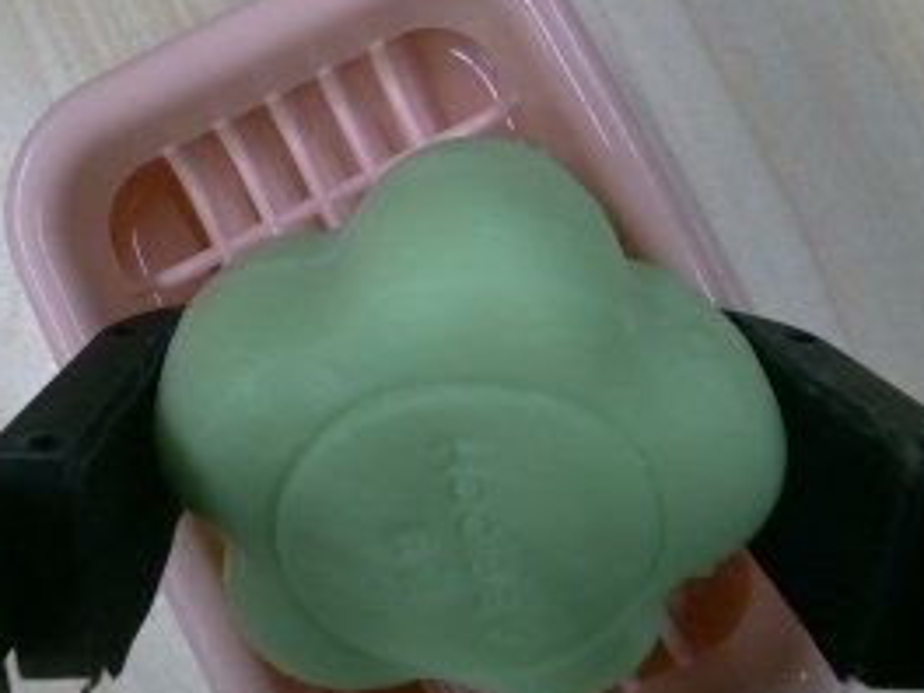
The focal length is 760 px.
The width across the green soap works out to 5 cm.
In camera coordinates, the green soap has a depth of 6 cm.
